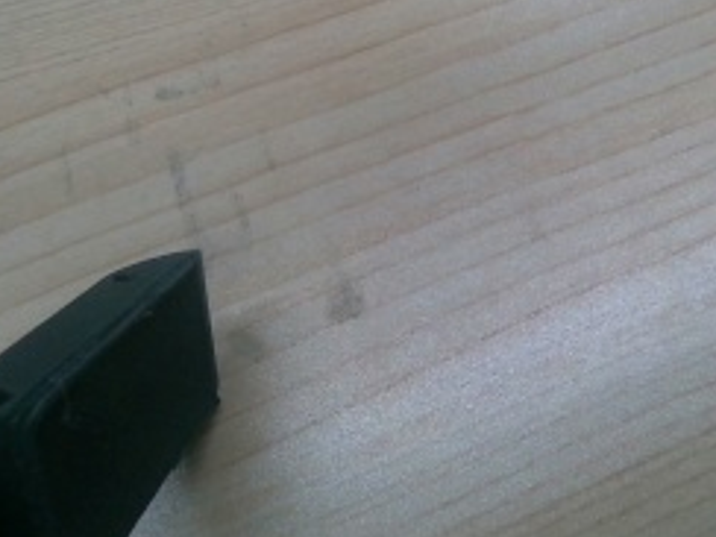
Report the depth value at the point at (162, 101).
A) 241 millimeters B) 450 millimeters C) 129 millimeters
C) 129 millimeters
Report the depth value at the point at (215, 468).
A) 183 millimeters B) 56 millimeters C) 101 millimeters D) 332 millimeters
C) 101 millimeters
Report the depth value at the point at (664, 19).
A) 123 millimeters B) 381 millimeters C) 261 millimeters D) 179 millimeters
A) 123 millimeters
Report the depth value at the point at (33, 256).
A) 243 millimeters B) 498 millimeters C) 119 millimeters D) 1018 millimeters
C) 119 millimeters
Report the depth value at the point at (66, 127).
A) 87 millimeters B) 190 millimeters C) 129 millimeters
C) 129 millimeters
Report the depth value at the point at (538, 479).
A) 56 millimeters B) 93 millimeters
B) 93 millimeters
